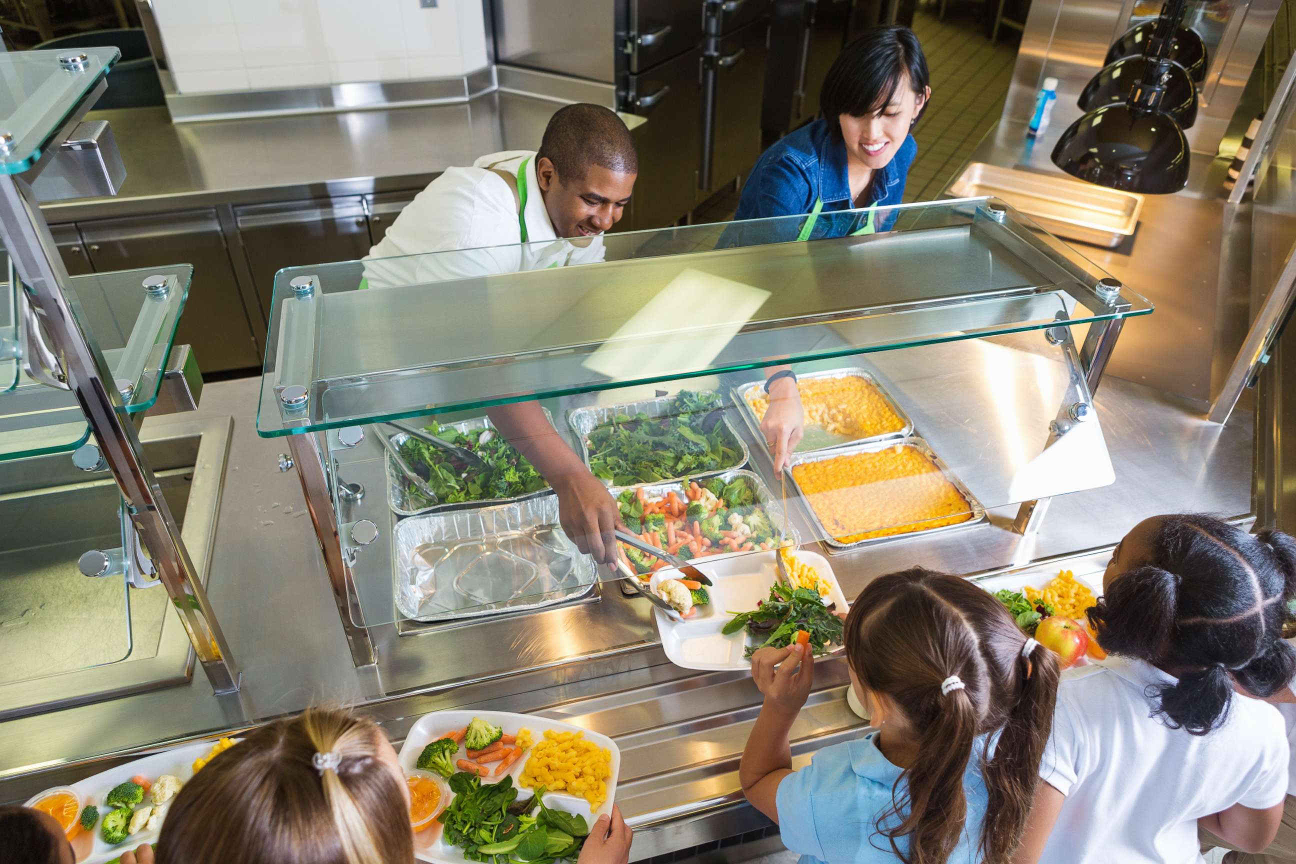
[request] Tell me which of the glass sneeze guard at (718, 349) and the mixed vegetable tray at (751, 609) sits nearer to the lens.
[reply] The glass sneeze guard is in front.
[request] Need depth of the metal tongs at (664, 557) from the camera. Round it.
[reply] Roughly 5 ft.
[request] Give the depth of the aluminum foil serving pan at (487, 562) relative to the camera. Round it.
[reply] It's 5 ft away.
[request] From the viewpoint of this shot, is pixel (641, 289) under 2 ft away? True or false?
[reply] False.
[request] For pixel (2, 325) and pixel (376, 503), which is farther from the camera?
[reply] Pixel (376, 503).
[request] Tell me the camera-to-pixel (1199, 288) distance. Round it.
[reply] Roughly 7 ft.
